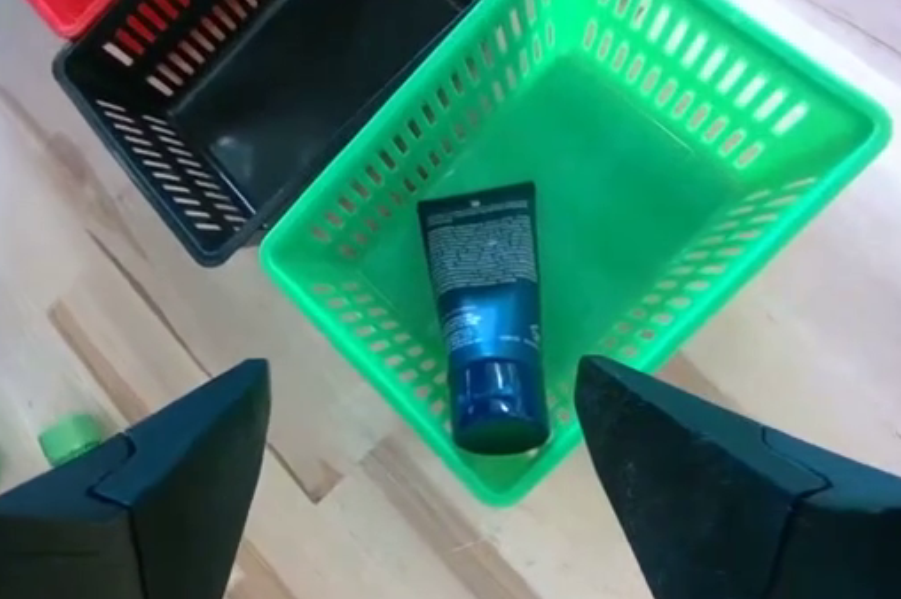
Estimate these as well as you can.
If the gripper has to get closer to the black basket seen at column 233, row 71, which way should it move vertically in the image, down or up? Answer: up
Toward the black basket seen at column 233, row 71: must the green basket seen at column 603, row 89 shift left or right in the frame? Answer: left
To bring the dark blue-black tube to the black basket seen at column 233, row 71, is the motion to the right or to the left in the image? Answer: left
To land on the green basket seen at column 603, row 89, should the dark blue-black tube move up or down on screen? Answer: up
